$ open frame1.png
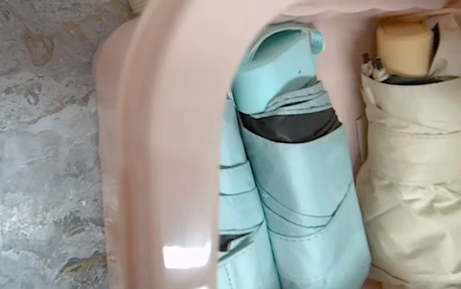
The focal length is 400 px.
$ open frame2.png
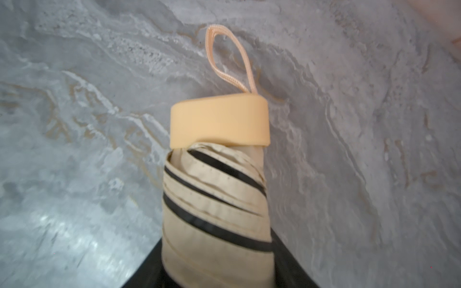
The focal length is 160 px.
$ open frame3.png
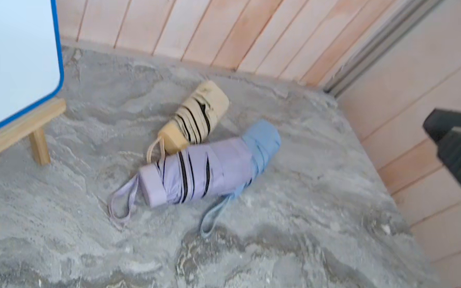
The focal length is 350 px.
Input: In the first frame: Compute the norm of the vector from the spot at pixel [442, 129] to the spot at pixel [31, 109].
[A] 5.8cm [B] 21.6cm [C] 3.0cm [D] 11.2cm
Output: [B] 21.6cm
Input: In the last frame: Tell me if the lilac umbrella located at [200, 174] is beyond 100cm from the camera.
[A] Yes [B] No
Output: [B] No
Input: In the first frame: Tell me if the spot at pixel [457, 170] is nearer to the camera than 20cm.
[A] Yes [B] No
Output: [B] No
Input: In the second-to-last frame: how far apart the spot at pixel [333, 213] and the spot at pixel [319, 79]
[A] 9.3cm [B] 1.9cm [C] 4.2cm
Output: [A] 9.3cm
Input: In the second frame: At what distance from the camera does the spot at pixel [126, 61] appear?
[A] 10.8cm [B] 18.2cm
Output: [A] 10.8cm
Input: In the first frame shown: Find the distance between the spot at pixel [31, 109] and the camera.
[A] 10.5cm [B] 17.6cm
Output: [B] 17.6cm
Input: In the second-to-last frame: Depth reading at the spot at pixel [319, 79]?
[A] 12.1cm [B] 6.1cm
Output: [A] 12.1cm
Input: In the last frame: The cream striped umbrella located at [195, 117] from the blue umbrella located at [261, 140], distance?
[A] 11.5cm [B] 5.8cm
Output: [A] 11.5cm
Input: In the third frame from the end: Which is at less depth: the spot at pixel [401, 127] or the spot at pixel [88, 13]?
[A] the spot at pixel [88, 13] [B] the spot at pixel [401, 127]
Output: [A] the spot at pixel [88, 13]
